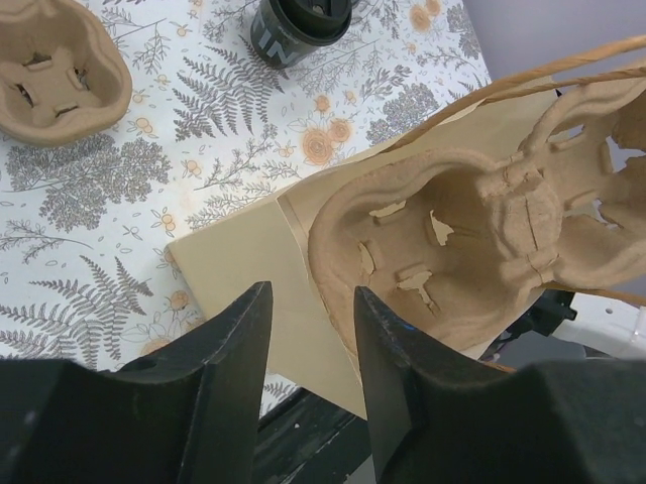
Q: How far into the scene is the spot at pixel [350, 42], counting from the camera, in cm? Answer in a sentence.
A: From the lens, the spot at pixel [350, 42] is about 51.3 cm away.
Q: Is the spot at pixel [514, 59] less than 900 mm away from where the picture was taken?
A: Yes.
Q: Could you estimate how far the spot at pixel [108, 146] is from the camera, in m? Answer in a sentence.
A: Seen from the camera, the spot at pixel [108, 146] lies at a depth of 0.367 m.
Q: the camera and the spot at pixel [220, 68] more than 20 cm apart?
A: Yes.
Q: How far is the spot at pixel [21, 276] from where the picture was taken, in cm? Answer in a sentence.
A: Seen from the camera, the spot at pixel [21, 276] lies at a depth of 32.9 cm.
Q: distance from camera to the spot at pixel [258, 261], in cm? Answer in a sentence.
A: The distance from the camera to the spot at pixel [258, 261] is 23.7 cm.
